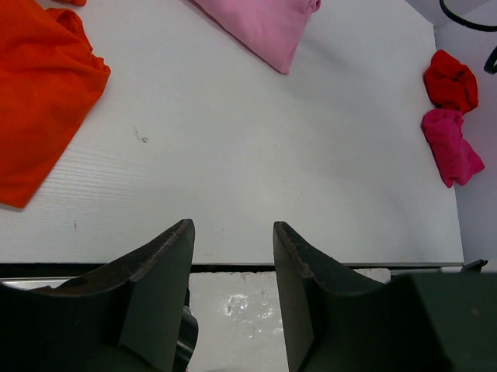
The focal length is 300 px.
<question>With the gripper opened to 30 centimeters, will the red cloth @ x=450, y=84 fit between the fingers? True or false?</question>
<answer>True</answer>
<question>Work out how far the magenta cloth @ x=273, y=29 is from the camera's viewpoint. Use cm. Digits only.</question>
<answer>45.2</answer>
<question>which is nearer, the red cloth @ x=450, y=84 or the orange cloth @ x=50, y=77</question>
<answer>orange cloth</answer>
